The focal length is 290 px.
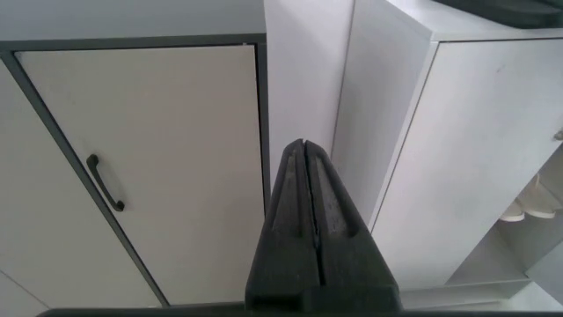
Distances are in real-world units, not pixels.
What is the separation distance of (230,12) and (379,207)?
364 mm

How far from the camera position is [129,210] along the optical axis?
0.46 m

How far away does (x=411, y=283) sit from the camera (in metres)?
0.67

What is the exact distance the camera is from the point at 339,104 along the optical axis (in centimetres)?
67.2

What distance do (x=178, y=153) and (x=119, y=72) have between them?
0.12 m

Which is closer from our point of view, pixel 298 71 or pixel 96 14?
pixel 96 14

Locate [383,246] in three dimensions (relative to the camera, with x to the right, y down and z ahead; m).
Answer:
(0.198, 0.161, 0.547)

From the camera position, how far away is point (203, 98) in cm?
35.3

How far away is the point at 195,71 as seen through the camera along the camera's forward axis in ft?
1.09

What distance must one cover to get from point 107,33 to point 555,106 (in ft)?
1.85

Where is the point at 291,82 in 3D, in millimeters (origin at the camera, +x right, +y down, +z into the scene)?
(24, -181, 648)

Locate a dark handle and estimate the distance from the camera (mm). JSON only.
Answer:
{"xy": [101, 183], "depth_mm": 409}

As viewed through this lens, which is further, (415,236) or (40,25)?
(415,236)

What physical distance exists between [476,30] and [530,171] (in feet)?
0.84

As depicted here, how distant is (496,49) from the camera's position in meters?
0.33

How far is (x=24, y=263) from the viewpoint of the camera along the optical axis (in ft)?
1.72

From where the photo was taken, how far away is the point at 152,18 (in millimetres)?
352
